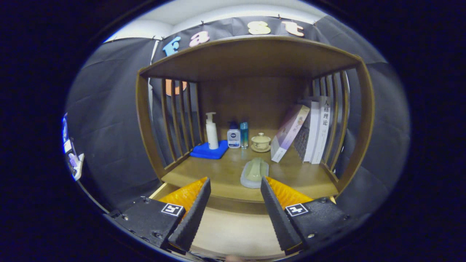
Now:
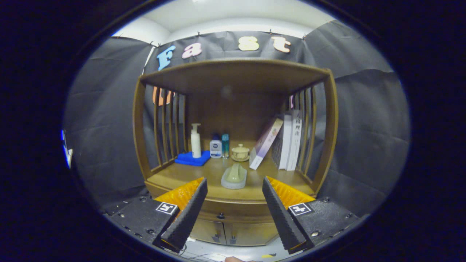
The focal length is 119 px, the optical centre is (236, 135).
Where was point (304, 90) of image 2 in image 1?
[332, 74]
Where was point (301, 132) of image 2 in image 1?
[329, 121]
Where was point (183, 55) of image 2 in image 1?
[190, 44]
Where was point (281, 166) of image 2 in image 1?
[305, 159]
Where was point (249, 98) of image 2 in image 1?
[268, 82]
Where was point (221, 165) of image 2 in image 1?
[240, 157]
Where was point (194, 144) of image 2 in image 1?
[210, 135]
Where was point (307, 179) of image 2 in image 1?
[331, 173]
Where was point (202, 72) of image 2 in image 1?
[211, 55]
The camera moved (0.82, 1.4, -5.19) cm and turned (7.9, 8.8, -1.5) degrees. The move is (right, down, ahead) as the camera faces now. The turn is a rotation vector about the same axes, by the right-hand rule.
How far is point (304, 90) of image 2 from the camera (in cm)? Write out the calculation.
In image 1: (332, 74)
Lens distortion: too large to triangulate
Depth ≈ 35.2 cm
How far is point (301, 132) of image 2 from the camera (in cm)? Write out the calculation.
In image 1: (329, 121)
Lens distortion: too large to triangulate
Depth ≈ 40.3 cm
